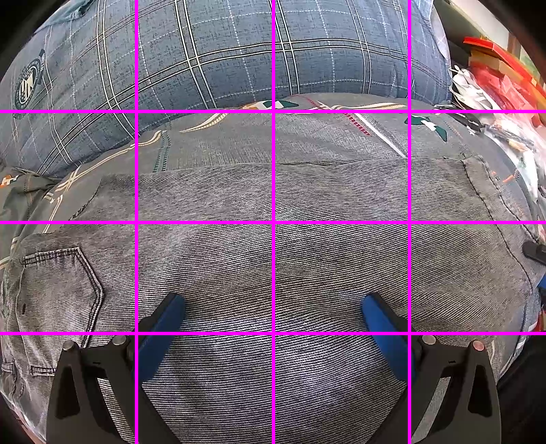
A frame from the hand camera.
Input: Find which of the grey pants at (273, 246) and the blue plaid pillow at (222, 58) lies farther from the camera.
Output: The blue plaid pillow.
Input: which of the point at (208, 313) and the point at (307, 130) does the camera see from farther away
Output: The point at (307, 130).
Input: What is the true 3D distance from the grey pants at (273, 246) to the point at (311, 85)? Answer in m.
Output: 0.323m.
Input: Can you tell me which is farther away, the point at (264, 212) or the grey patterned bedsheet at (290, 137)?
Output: The grey patterned bedsheet at (290, 137).
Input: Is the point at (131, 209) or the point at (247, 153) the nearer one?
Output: The point at (131, 209).
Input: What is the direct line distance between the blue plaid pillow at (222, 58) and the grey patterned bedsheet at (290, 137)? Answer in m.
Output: 0.201m.
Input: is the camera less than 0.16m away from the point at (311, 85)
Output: No.
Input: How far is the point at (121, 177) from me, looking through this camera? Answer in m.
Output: 0.140m.
